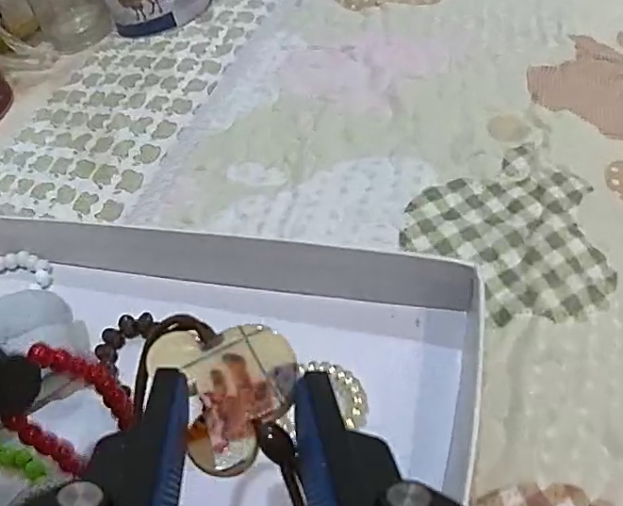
measured depth of the spot at (255, 196): 33.1 centimeters
closer to viewer the shell charm at (236, 396) vs the spot at (42, 129): the shell charm at (236, 396)
the spot at (441, 123)/the spot at (529, 419) closer to camera: the spot at (529, 419)
Euclidean the shell charm at (236, 396)–the spot at (553, 84): 32.8 centimeters
the spot at (84, 194) depth value: 36.0 centimeters
depth of the patterned tablecloth at (542, 121): 33.5 centimeters
